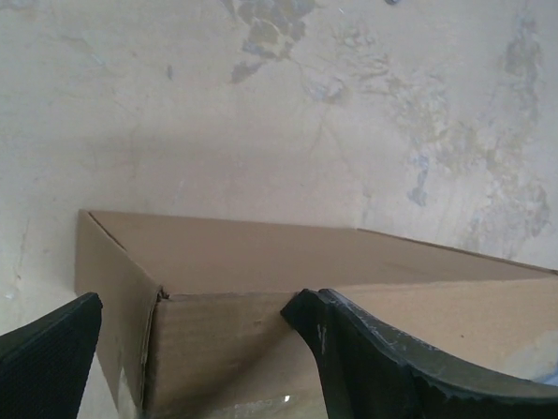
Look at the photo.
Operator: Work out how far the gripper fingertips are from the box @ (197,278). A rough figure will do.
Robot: About 8 mm.
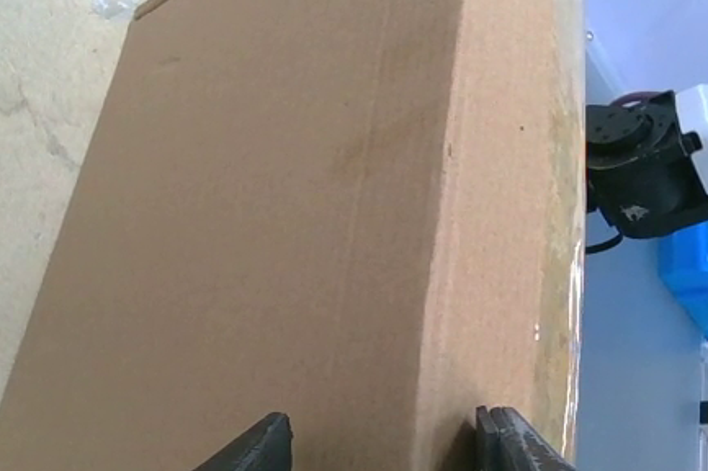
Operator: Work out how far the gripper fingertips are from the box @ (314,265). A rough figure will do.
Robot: About 47 mm.
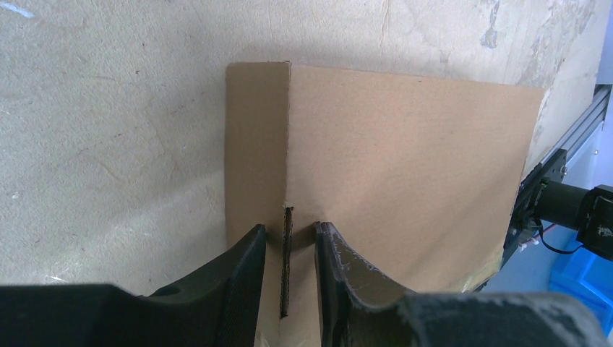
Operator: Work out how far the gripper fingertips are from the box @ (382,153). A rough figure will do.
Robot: About 57 mm.
